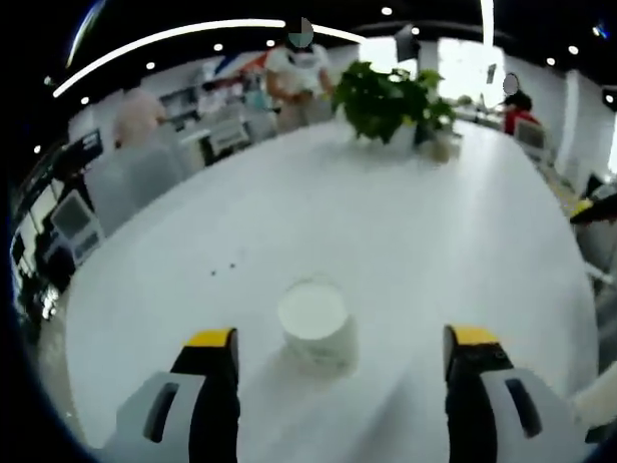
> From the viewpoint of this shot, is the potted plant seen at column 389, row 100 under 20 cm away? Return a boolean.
False
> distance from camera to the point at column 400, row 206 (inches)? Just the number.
14.3
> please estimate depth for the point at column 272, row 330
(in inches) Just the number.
8.5
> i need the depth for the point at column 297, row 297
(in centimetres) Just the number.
15.3
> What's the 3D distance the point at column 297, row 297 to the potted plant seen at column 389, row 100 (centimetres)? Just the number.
51.4
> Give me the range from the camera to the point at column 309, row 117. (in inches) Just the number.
44.5
